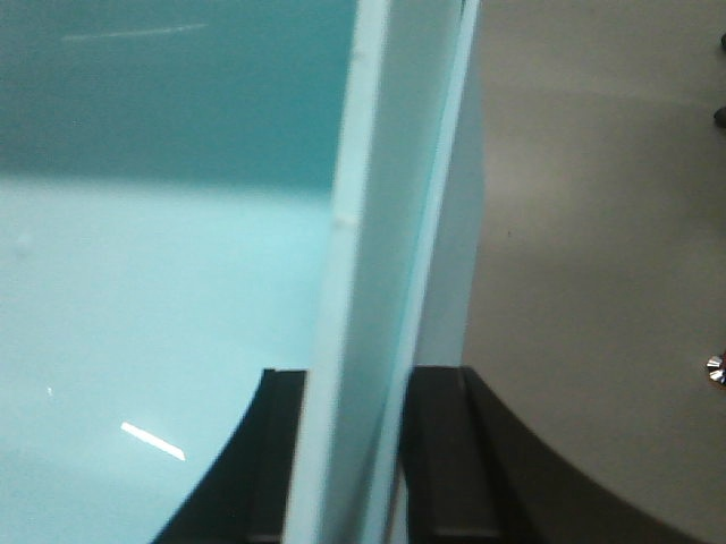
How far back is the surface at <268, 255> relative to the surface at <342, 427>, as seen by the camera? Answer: 14.0cm
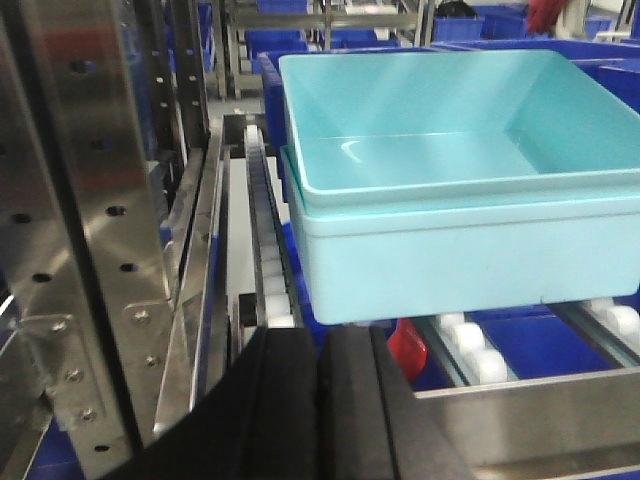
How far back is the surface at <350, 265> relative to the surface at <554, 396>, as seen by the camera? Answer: 5.2cm
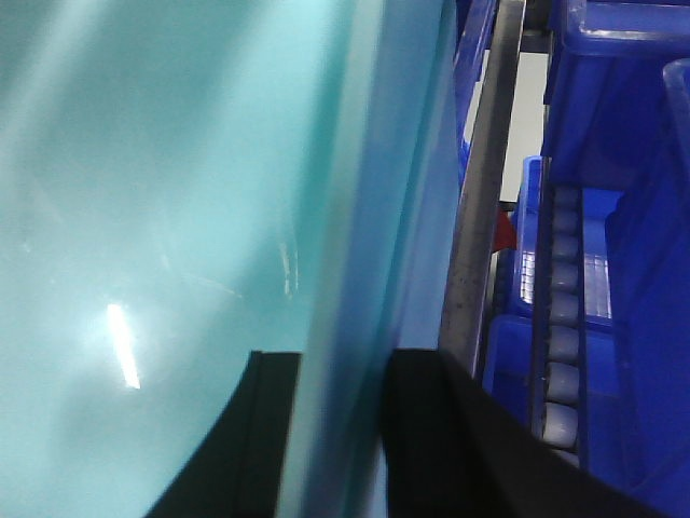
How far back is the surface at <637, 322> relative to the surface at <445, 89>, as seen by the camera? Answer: 23.0cm
